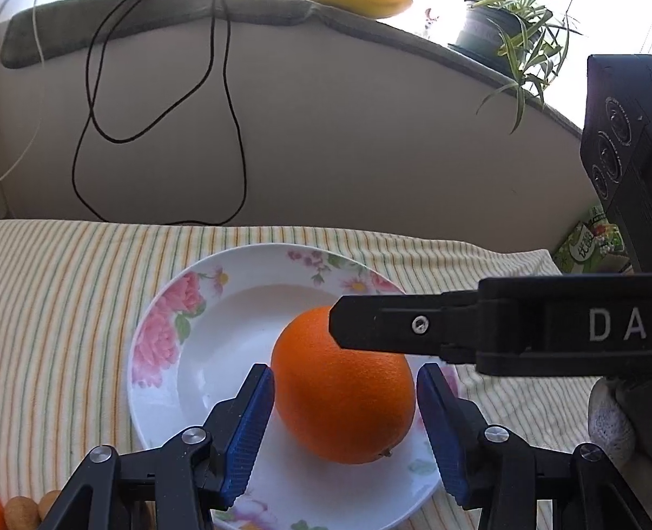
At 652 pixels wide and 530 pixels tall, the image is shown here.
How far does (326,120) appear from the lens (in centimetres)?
40.5

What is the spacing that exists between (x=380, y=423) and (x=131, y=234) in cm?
22.8

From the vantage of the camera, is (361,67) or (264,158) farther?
(264,158)

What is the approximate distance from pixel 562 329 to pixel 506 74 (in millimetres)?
516

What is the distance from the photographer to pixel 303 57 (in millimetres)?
339

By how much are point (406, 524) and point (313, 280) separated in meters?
0.160

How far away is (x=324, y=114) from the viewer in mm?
399

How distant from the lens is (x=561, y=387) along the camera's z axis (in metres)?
0.226

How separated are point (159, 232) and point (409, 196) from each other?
0.393 m

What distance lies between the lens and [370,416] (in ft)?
0.374

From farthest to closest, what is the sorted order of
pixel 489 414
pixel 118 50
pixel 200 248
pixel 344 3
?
1. pixel 344 3
2. pixel 118 50
3. pixel 200 248
4. pixel 489 414

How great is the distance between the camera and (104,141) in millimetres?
343

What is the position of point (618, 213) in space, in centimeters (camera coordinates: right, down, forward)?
(10.3, -2.1, 8.3)

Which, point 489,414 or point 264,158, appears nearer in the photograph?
point 489,414

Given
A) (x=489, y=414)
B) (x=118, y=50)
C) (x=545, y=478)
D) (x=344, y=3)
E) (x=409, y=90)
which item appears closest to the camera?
(x=545, y=478)

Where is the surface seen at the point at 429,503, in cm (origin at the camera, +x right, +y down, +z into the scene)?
(5.5, 13.1, 14.2)

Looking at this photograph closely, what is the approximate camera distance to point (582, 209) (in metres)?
0.610

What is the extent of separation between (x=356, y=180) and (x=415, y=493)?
0.424 m

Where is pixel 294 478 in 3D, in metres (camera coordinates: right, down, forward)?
(-0.017, 0.100, 0.133)

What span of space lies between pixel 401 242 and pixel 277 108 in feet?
0.758

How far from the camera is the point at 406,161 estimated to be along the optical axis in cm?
46.8

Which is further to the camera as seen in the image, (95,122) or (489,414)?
(95,122)

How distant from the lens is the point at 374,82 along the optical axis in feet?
1.232
